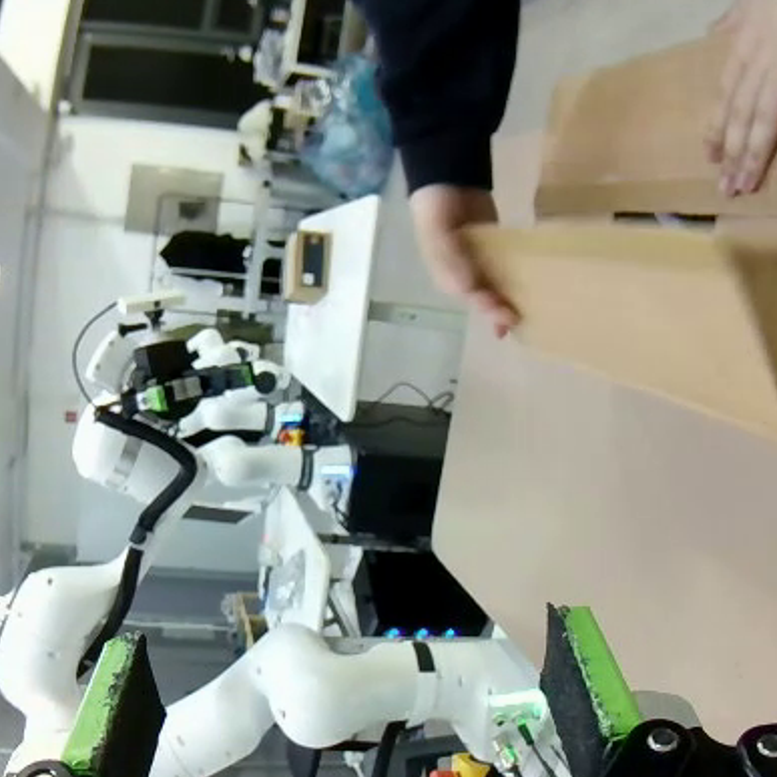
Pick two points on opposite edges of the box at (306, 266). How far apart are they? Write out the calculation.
True size ~ 21.7 cm
Edges: (304, 302), (309, 231)
Size in pixels = sqrt((309 - 304)**2 + (302 - 231)**2) = 71 px
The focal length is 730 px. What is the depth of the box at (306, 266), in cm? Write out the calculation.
Depth = focal length * true size / size in pixels = 730 * 21.7 / 71 = 223.1 cm
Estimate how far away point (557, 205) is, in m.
0.593
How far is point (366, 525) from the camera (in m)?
2.052
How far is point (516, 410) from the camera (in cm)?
85.5
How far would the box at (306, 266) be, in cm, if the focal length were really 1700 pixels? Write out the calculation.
Depth = focal length * true size / size in pixels = 1700 * 21.7 / 71 = 519.6 cm
